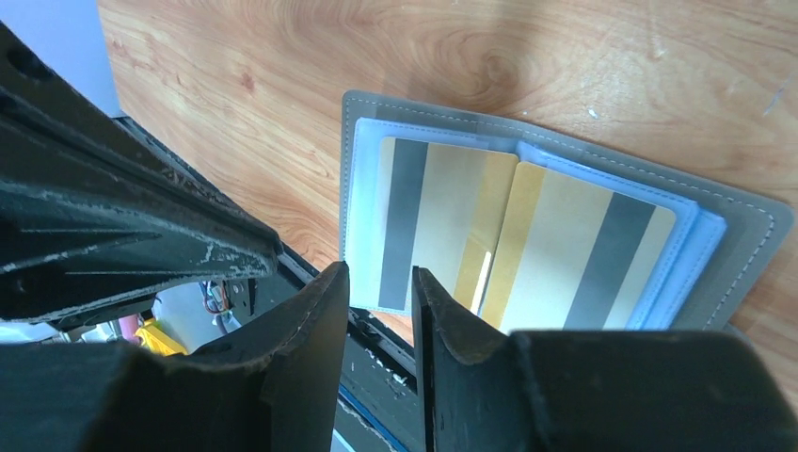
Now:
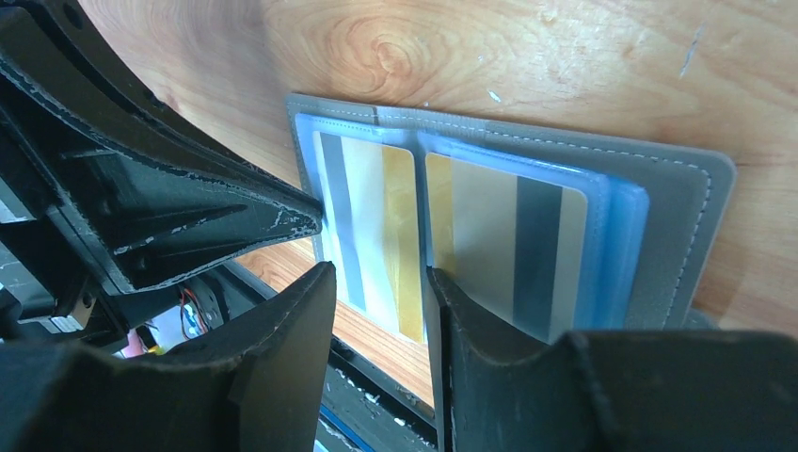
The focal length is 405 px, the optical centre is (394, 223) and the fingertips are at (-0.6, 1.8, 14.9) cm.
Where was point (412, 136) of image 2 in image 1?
[510, 143]
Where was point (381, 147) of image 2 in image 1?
[471, 149]
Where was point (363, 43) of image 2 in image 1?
[474, 54]
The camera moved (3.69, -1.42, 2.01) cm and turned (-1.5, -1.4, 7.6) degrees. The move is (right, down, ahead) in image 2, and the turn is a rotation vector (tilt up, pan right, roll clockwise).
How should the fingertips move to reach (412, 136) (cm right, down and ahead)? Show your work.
In image 1: (510, 143)
Lens distortion: small
Without the rotation = (510, 143) rotated by (1.5, 1.4, -7.6) degrees = (509, 116)
Shift in x = 509 − 412 = 97 px
Pixels from centre = 509 − 394 = 115 px
Depth = (focal length × move right − pixels from centre × move ahead) / shift = (405 × 3.69 − 115 × 2.01) / 97 = (1494.45 − 231.15) / 97 = 1263.3 / 97 = 13.0 cm
Right of the camera = (x − centre x) × depth / focal length = (412 − 394) × 13.0 / 405 = 0.6 cm
Down from the camera = (y − centre y) × depth / focal length = (136 − 223) × 13.0 / 405 = -2.8 cm
Offset = (right, down, depth) − fingertips = (0.6, -2.8, 13.0) − (-0.6, 1.8, 14.9) = (1.2, -4.6, -1.9) cm
If I closed now, would that point be between the fingertips? no
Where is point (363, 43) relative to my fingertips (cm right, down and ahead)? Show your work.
In image 1: (474, 54)
Lens distortion: small
Without the rotation = (474, 54) rotated by (1.5, 1.4, -7.6) degrees = (461, 31)
Shift in x = 461 − 363 = 98 px
Pixels from centre = 461 − 394 = 67 px
Depth = (focal length × move right − pixels from centre × move ahead) / shift = (405 × 3.69 − 67 × 2.01) / 98 = (1494.45 − 134.67) / 98 = 1359.78 / 98 = 13.9 cm
Right of the camera = (x − centre x) × depth / focal length = (363 − 394) × 13.9 / 405 = -1.1 cm
Down from the camera = (y − centre y) × depth / focal length = (43 − 223) × 13.9 / 405 = -6.2 cm
Offset = (right, down, depth) − fingertips = (-1.1, -6.2, 13.9) − (-0.6, 1.8, 14.9) = (-0.5, -8.0, -1.0) cm
If I closed now, would that point be between the fingertips? no
